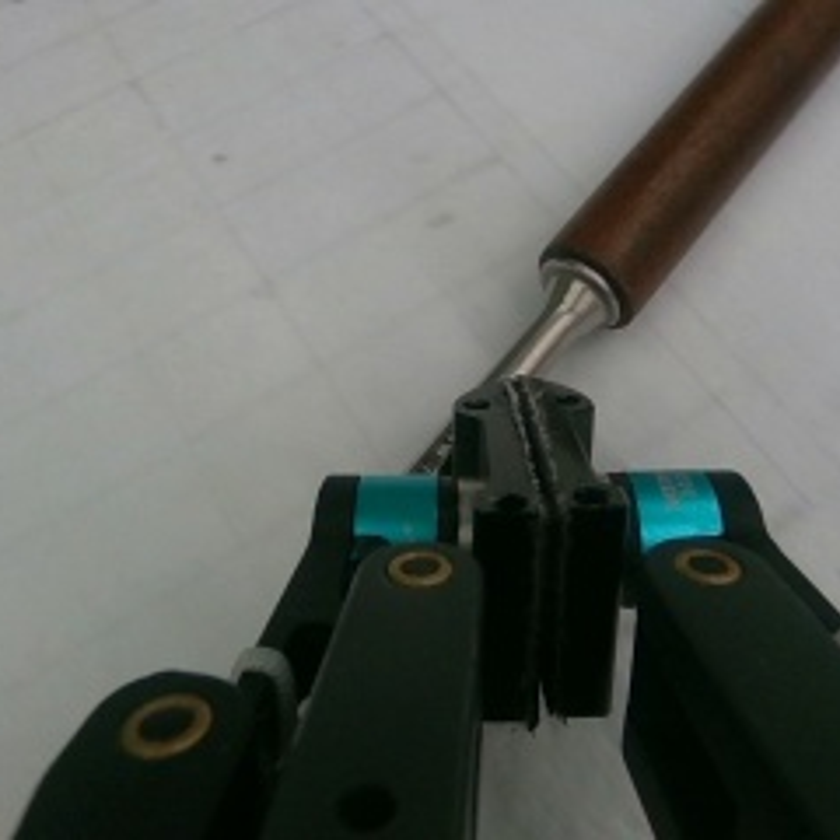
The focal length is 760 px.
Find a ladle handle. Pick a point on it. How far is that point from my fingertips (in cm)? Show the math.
Where the fingertips would meet: at (497, 463), depth ≈ 11.2 cm
Ladle handle: at (712, 148), depth ≈ 11.9 cm
Forward = object depth − fingertip depth = 11.9 − 11.2 = 0.7 cm
Right of the fingertips ≈ 3.4 cm
Down from the fingertips ≈ -4.9 cm
Total distance = √(forward² + right² + down²) = √(0.7² + 3.4² + (-4.9)²) = 6.0 cm
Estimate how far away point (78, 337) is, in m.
0.125
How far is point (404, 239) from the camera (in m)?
0.129
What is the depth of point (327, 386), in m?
0.118
